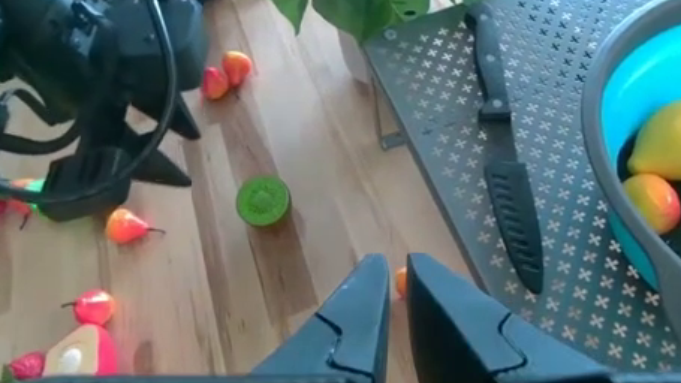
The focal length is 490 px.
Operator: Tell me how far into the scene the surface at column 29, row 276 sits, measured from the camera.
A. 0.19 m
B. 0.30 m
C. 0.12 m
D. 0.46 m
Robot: D. 0.46 m
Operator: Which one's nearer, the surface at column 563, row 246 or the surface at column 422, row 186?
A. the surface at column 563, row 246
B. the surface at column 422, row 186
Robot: A. the surface at column 563, row 246
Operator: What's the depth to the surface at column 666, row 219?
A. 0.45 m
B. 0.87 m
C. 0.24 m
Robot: C. 0.24 m
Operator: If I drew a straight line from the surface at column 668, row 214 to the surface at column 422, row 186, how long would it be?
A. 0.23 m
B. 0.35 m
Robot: A. 0.23 m
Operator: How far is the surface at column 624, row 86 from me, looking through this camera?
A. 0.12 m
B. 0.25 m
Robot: B. 0.25 m
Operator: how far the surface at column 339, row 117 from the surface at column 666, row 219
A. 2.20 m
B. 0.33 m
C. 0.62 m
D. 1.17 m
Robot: B. 0.33 m
